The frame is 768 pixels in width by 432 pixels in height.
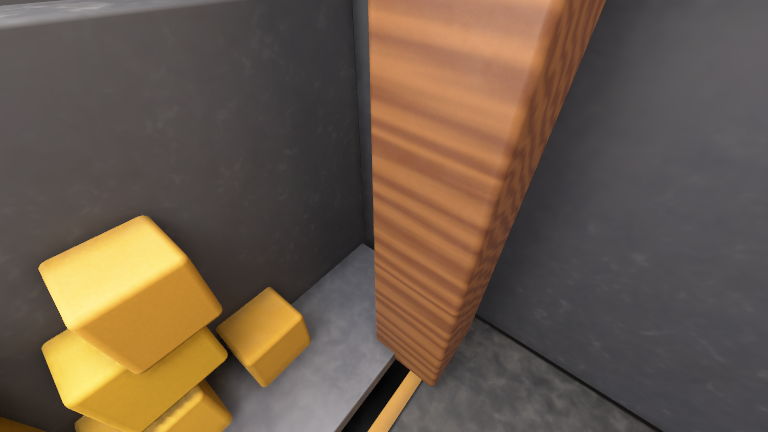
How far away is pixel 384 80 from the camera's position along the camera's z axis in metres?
0.40

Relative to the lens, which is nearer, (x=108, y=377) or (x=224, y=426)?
(x=108, y=377)

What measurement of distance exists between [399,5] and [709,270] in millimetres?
691

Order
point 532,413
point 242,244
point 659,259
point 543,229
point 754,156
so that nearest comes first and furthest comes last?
point 754,156
point 659,259
point 543,229
point 242,244
point 532,413

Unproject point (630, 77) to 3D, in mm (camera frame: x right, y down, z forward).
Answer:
(387, -217, 468)

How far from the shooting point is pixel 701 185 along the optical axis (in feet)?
1.58

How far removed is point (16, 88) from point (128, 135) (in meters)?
0.12

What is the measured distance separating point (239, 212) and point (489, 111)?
0.60 metres

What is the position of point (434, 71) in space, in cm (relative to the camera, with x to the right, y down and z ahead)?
(5.9, -16.9, 34.8)

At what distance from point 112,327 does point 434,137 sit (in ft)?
1.74

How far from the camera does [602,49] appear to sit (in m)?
0.47

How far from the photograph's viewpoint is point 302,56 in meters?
0.66

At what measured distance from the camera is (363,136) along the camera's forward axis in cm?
92.9

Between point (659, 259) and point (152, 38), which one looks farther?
point (659, 259)

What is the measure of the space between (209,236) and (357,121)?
1.662ft

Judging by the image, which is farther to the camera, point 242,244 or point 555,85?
point 242,244

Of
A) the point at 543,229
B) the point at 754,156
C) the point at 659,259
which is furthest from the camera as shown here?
the point at 543,229

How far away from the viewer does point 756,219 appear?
463 millimetres

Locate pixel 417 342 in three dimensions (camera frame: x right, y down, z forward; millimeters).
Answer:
(86, 326, 768)

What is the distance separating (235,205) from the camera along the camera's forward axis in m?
0.69

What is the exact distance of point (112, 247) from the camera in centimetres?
48.4

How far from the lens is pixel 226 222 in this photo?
689mm

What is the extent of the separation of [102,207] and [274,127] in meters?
0.34
